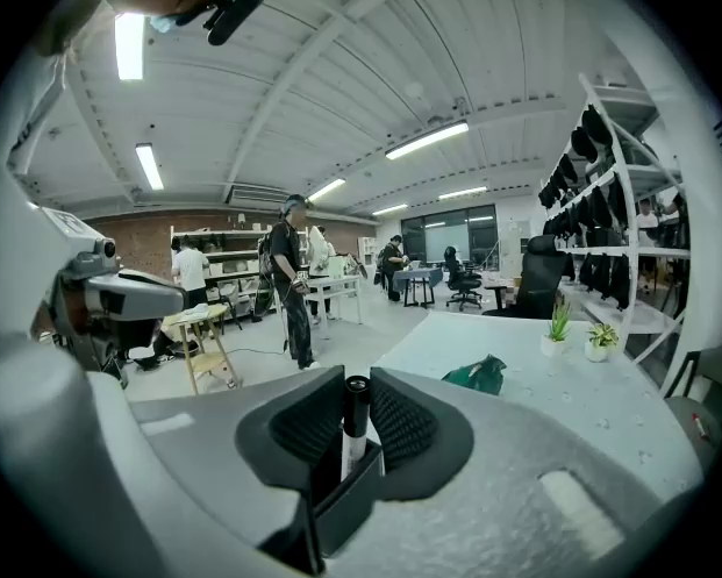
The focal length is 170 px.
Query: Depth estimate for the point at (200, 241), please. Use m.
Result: Depth: 2.57 m.
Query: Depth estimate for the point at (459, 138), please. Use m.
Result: Depth: 2.01 m.
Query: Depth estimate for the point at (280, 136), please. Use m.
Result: Depth: 1.83 m.
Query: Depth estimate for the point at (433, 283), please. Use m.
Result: Depth: 3.02 m.
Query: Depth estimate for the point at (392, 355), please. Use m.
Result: Depth: 0.44 m.
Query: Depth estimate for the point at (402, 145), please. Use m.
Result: Depth: 1.88 m.
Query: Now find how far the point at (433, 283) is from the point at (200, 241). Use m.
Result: I'd say 4.43 m.
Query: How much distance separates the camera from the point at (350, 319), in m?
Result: I'd estimate 2.99 m.
